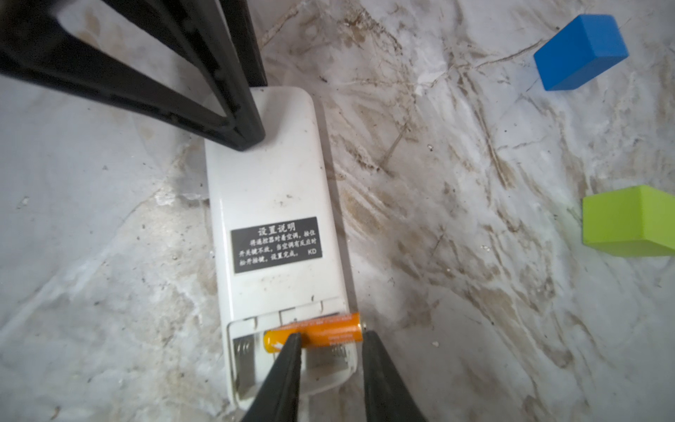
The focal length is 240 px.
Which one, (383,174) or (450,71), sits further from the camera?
(450,71)

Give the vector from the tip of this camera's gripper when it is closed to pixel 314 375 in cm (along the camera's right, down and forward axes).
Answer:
(-0.7, 1.8, 1.0)

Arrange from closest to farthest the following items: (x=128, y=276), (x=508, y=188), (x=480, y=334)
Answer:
(x=128, y=276) → (x=480, y=334) → (x=508, y=188)

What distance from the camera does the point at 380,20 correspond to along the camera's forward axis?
159 millimetres

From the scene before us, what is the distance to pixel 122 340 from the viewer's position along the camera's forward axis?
0.330 feet

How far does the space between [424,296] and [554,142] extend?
14.1cm

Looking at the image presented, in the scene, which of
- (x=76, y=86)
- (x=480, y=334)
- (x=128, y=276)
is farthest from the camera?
(x=480, y=334)

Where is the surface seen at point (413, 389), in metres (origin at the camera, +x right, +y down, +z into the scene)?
(0.040, 0.083, 0.117)

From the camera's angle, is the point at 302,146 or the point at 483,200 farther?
the point at 483,200

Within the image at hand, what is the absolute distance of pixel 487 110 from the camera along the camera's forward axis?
0.160 metres

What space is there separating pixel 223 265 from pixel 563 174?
0.706 feet

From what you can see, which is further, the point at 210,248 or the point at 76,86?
the point at 210,248

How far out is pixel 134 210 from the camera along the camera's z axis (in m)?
0.111

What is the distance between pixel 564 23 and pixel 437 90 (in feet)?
0.466

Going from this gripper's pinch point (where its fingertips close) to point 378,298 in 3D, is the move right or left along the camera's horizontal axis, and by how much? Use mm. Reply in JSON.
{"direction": "right", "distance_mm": 25}

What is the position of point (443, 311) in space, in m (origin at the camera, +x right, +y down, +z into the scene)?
(0.060, 0.051, 0.127)

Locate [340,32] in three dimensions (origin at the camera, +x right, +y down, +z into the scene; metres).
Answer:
(0.005, -0.106, 0.152)

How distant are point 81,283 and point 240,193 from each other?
0.077m

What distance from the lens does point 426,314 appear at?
0.125m

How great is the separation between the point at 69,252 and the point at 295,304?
10.2 centimetres

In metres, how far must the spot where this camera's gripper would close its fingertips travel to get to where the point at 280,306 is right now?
0.024

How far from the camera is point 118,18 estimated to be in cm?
12.8

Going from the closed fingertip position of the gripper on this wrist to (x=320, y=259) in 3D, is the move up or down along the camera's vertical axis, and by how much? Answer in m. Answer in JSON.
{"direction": "up", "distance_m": 0.030}

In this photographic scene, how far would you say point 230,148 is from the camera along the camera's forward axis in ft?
0.349

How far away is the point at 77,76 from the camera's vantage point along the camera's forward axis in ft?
0.212

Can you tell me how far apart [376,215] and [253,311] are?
7.5cm

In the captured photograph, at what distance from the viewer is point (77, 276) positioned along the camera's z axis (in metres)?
0.102
